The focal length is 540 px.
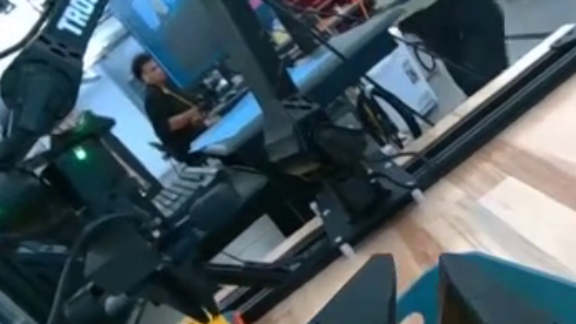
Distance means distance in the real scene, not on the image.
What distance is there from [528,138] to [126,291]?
1.466ft

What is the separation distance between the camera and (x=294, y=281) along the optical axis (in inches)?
26.37

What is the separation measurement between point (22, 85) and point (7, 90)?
0.038 ft

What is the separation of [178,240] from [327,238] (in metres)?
0.22

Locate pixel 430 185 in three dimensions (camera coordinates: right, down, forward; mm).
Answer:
(179, 29, 653)

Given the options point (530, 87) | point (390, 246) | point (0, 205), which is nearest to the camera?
point (0, 205)

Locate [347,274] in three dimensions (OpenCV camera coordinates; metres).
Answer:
(0.070, 0.130, 0.612)

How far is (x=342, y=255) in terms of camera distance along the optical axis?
660mm

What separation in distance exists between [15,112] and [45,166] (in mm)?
49

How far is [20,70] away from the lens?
0.47m

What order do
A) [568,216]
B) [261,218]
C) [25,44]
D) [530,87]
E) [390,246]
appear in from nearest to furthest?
[568,216] < [25,44] < [390,246] < [530,87] < [261,218]

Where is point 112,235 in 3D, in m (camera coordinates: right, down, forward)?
(-0.144, 0.062, 0.473)

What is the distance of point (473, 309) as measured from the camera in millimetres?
75

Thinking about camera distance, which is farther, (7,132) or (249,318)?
(249,318)

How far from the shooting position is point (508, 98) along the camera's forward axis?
662 millimetres

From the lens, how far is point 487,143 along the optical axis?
2.109 feet

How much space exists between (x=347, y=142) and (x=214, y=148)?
50.8 cm

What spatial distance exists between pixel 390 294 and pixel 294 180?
0.94 m

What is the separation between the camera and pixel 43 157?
0.48 m

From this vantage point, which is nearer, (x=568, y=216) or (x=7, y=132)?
(x=568, y=216)

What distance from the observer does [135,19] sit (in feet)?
4.69

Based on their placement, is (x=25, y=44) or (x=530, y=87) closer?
(x=25, y=44)

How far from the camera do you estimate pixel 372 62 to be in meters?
1.09
